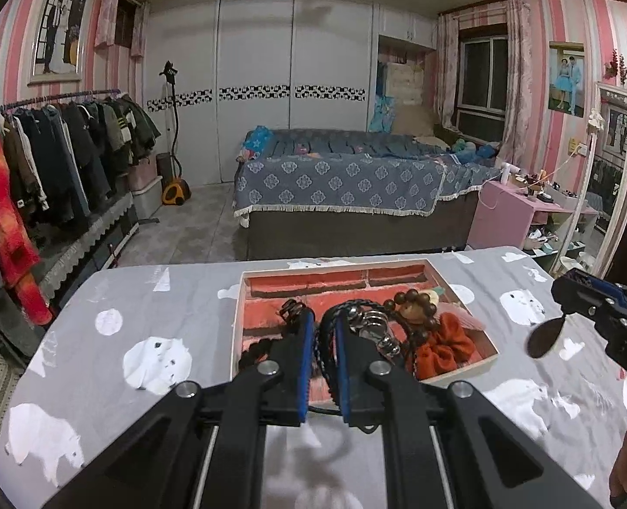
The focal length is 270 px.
Out of the surface at column 532, row 284 and the pink side table near column 513, row 209, closest to the camera is the surface at column 532, row 284.
Out of the surface at column 470, row 357 and the shallow tray near column 262, row 313, closest to the camera is the surface at column 470, row 357.
Out of the bed near column 344, row 179 and the orange scrunchie near column 444, row 351, closest to the camera is the orange scrunchie.
